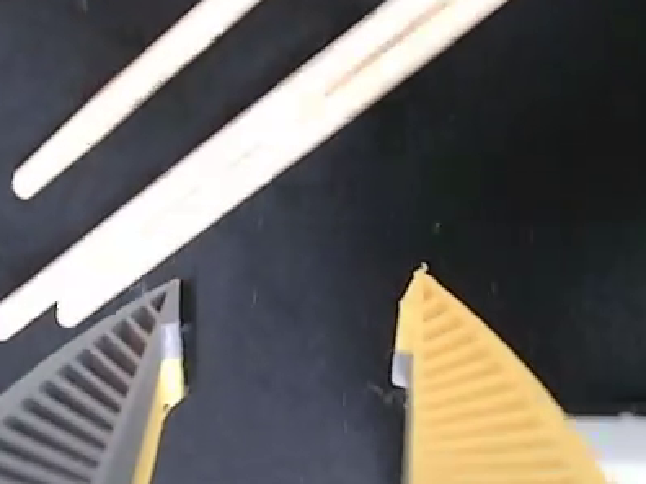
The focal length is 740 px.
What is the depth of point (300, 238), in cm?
15.1
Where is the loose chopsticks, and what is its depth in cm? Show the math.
Position in the image: (379, 83)
Edges: (345, 33), (389, 90)
Size in the image = √((389 - 345)² + (90 - 33)²) = 72 px
True size ≈ 1.4 cm
Depth = focal length · true size / size in the image = 740 · 1.4 / 72 = 14.4 cm
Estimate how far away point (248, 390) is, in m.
0.167
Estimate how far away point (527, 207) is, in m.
0.147
